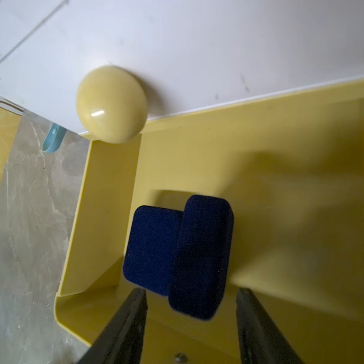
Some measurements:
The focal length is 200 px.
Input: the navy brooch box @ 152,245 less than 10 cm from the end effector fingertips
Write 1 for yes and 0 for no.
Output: 1
